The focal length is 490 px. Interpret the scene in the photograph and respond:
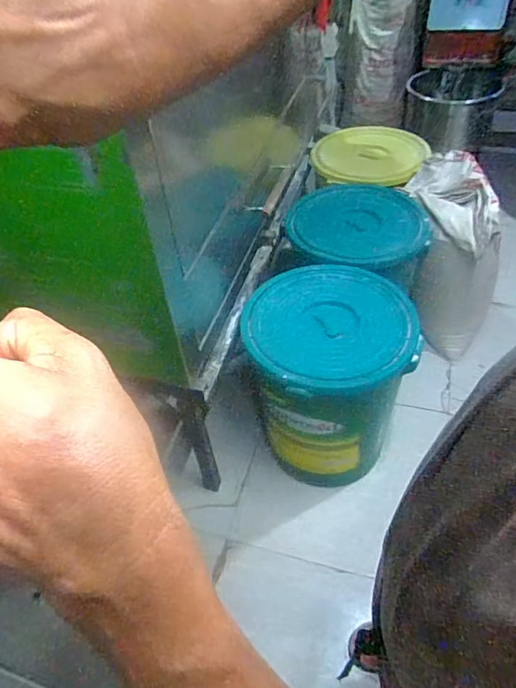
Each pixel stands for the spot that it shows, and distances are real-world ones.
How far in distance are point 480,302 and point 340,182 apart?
668mm

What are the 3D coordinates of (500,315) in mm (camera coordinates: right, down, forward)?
(980, -116, 2001)

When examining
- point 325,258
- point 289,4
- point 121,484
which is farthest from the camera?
point 325,258

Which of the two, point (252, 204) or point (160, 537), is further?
point (252, 204)

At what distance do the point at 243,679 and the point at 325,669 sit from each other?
1212mm

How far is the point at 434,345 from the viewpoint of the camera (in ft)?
6.171

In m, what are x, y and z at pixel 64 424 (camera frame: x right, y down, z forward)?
(-0.064, 0.027, 0.165)

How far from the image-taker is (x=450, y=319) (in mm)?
1827

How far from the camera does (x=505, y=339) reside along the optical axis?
1.940 metres

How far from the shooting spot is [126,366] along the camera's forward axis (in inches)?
45.12

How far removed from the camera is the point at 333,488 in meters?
1.534

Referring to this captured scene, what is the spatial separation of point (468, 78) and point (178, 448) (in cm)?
230.1

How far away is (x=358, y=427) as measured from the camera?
129.3cm

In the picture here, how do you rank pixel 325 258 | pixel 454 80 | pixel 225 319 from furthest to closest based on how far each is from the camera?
pixel 454 80, pixel 325 258, pixel 225 319

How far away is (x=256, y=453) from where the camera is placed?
1.600 metres

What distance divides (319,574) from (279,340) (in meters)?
0.658

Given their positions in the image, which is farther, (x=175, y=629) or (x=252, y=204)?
(x=252, y=204)

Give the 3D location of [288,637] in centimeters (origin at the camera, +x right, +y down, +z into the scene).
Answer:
(7.8, 74.1, 124.6)

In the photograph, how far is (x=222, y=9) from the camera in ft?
0.645

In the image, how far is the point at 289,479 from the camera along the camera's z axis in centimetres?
156.2

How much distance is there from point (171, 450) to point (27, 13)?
56.08 inches

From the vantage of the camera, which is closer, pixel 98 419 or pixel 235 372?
pixel 98 419

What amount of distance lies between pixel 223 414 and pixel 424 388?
732 mm
